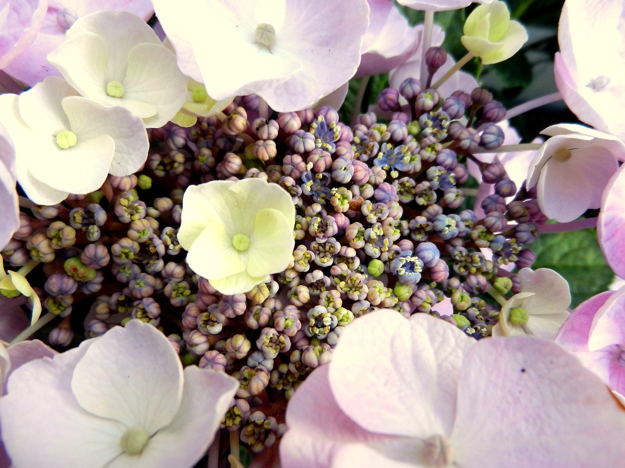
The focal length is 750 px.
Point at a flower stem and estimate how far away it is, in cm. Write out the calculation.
Location: (426, 42)
Opposite edges: (422, 82), (429, 11)
Size in the image = sqrt((429 - 422)**2 + (82 - 11)**2) = 71 px
Physical size ~ 1.4 cm
Distance from the camera = focal length * physical size / size in the image = 750 * 1.4 / 71 = 14.8 cm
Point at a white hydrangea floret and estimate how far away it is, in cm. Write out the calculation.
Location: (121, 66)
Opposite edges: (67, 31), (181, 103)
Size in the image = sqrt((181 - 67)**2 + (103 - 31)**2) = 135 px
Physical size ~ 2.3 cm
Distance from the camera = focal length * physical size / size in the image = 750 * 2.3 / 135 = 12.8 cm
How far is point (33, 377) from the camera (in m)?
0.115
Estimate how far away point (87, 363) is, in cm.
11.5
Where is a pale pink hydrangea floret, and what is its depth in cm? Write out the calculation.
Location: (536, 305)
Opposite edges: (508, 336), (562, 278)
Size in the image = sqrt((562 - 508)**2 + (336 - 278)**2) = 79 px
Physical size ~ 1.5 cm
Distance from the camera = focal length * physical size / size in the image = 750 * 1.5 / 79 = 14.2 cm
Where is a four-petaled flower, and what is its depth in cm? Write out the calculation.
Location: (237, 232)
Opposite edges: (178, 237), (293, 226)
Size in the image = sqrt((293 - 178)**2 + (237 - 226)**2) = 116 px
Physical size ~ 1.8 cm
Distance from the camera = focal length * physical size / size in the image = 750 * 1.8 / 116 = 11.6 cm
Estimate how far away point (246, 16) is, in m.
0.129
